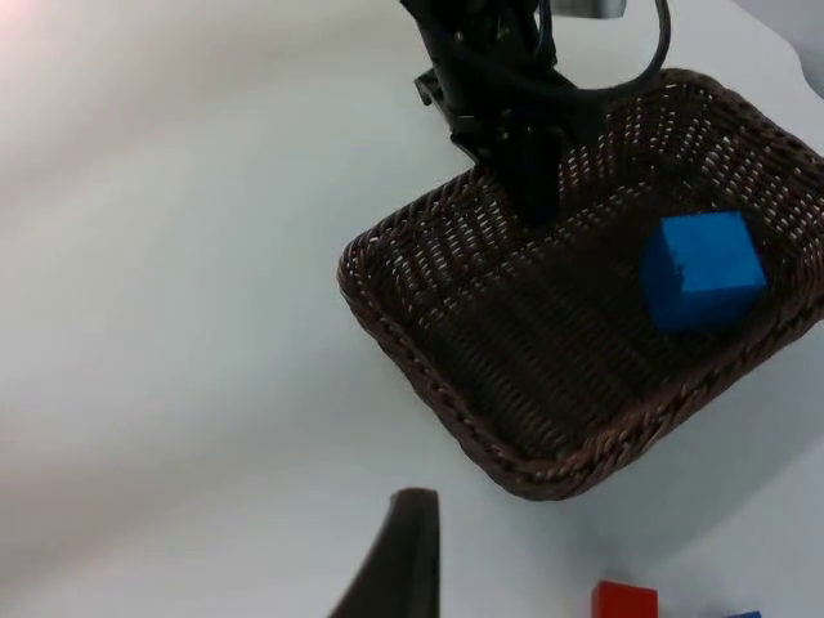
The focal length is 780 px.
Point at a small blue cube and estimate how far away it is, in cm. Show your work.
Location: (702, 276)
Edge pixels: (640, 277), (759, 265)
Size in pixels = √((759 - 640)² + (277 - 265)²) = 120 px
Actual size ≈ 7.0 cm
Distance from the camera = focal length · actual size / size in pixels = 780 · 7.0 / 120 = 45.5 cm
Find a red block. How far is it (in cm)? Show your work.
Location: (613, 599)
Edge pixels: (592, 599), (657, 599)
Size in pixels = 657 - 592 = 65 px
Actual size ≈ 3.2 cm
Distance from the camera = focal length · actual size / size in pixels = 780 · 3.2 / 65 = 38.4 cm
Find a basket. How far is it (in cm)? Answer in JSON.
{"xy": [516, 327], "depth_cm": 49.1}
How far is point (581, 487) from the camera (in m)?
0.383
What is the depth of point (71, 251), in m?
0.524
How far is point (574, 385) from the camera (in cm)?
47.2
